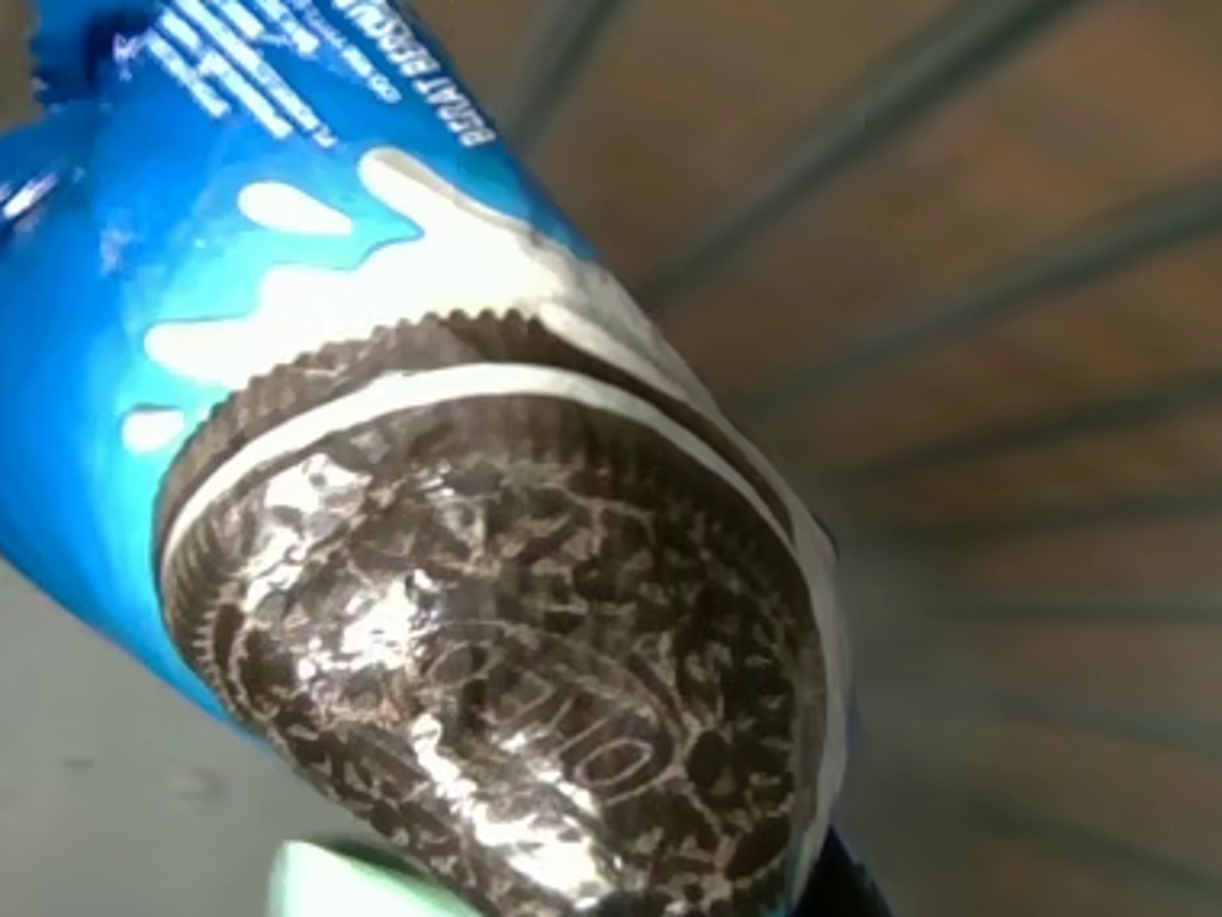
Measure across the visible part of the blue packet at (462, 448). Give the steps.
True size ≈ 7.9 cm
Endpoints: (26, 125), (843, 730)
Size in pixels = √((843 - 26)² + (730 - 125)²) = 1017 px
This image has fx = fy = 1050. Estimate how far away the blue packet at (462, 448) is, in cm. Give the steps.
Distance = focal length × true size / size in pixels = 1050 × 7.9 / 1017 = 8.2 cm
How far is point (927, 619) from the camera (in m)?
0.295
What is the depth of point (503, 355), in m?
0.075
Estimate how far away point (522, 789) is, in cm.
6.9
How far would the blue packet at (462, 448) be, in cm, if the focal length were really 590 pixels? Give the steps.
Distance = focal length × true size / size in pixels = 590 × 7.9 / 1017 = 4.6 cm
